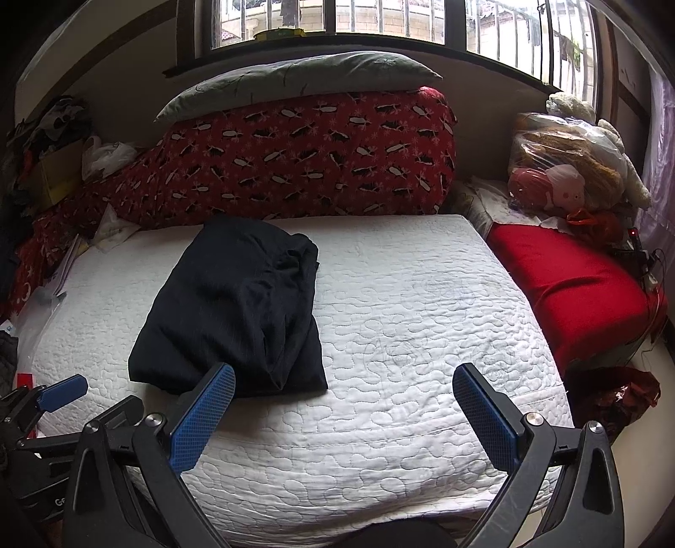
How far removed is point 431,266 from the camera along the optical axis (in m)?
0.42

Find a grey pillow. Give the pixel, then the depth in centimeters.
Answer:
[295,80], 41.2 centimeters

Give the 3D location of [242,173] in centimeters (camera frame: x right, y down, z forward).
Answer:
(-23.5, -28.2, 56.1)

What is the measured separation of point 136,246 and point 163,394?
0.48 metres

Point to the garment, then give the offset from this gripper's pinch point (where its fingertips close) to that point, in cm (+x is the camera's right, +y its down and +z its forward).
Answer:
(236,312), offset (-10.3, -1.4, 11.7)

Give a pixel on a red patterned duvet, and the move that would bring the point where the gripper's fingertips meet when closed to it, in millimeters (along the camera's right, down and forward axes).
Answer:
(295, 156), offset (-101, -345, 414)

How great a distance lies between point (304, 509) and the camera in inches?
7.37

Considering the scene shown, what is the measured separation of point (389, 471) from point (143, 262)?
0.59 meters

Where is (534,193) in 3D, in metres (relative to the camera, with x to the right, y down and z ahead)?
(0.568, -0.281, 0.564)

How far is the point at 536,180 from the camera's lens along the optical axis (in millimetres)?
550

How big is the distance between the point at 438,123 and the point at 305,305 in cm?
53.5

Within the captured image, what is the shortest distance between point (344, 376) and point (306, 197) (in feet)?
1.52

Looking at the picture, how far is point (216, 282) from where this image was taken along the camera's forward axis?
0.944 feet

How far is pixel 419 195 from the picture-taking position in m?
0.61

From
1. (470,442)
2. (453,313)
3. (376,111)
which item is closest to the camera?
(470,442)

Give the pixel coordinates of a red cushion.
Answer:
(578, 287)

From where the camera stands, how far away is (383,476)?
0.20 meters

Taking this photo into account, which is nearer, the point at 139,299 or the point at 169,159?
the point at 139,299

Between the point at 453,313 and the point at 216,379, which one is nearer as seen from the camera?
the point at 216,379

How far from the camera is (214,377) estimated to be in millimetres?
93

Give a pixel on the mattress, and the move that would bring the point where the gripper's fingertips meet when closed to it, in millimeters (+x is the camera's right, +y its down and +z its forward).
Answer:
[422, 337], offset (105, 25, 187)

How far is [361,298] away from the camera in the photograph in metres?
0.37
